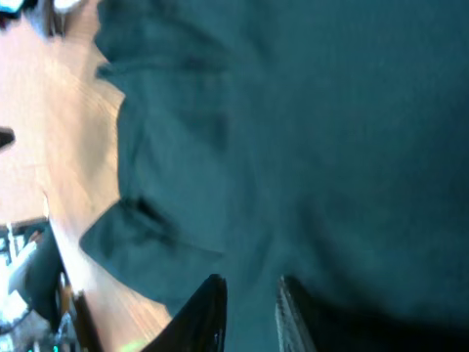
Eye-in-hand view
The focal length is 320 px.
To touch the black fabric at (343, 125), the robot must shift its gripper 37 millimeters to the right, 37 millimeters up and 50 millimeters forward.
